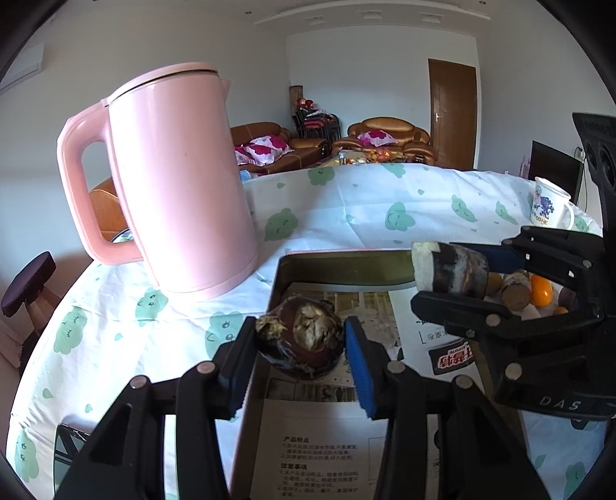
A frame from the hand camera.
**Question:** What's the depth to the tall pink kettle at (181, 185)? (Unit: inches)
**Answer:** 7in.

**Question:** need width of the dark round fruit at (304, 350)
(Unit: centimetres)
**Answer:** 4cm.

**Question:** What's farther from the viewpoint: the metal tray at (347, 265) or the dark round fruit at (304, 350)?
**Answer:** The metal tray.

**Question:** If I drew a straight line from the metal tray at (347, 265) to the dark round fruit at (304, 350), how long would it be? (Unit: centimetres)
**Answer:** 12cm.

